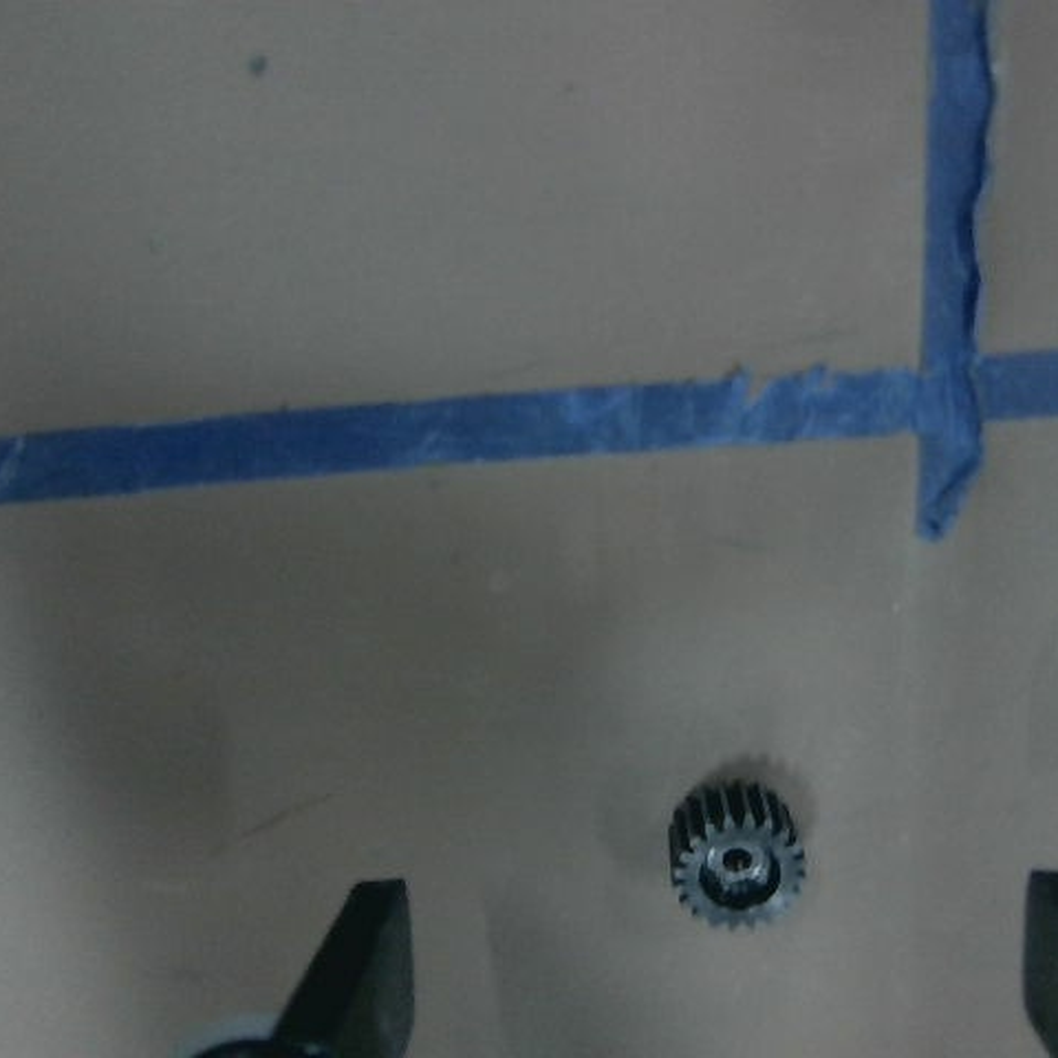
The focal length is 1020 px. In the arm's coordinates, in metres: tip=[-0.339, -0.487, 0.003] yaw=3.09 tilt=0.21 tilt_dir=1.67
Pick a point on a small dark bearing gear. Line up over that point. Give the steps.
Small dark bearing gear: pixel (739, 862)
Going straight down, the gripper lands at: (706, 874)
Error right in the image ~ 0.006 m
Error up in the image ~ 0.000 m
Image right, in the arm's axes = (cos(yaw), sin(yaw)) = (cos(3.09), sin(3.09)) = (-0.999, 0.052)
Image up, in the arm's axes = (-sin(yaw), cos(yaw)) = (-0.052, -0.999)
Move = error right * image right + error up * image up = 0.006 * (-0.999, 0.052) + 0.000 * (-0.052, -0.999) = (-0.006, 0.000) m
Target = tip + move = (-0.339, -0.487) + (-0.006, 0.000) = (-0.345, -0.487) m
Distance to move = sqrt((-0.006)**2 + 0.000**2) = 0.006 m
Lined up before moving (within 0.02 m)? 0.006 < 0.02, so yes
